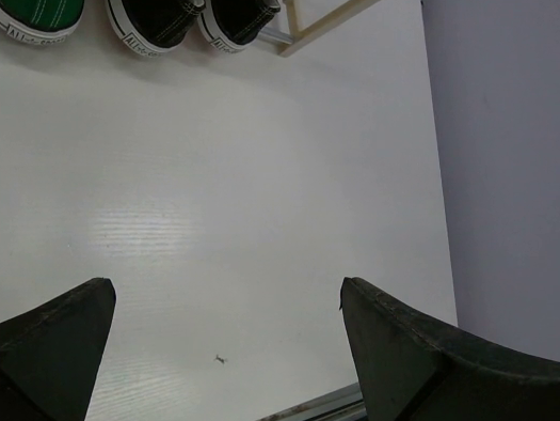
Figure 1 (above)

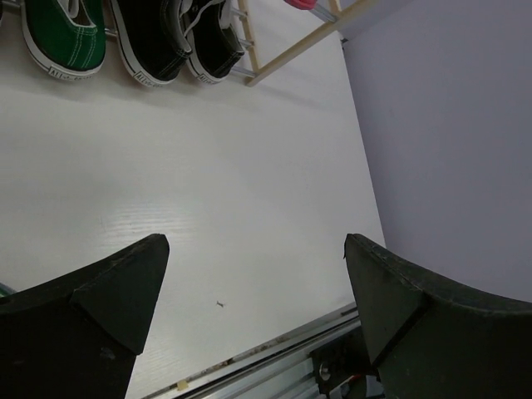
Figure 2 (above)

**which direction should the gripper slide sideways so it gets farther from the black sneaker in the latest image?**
Right.

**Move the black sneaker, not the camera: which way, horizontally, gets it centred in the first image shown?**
Right.

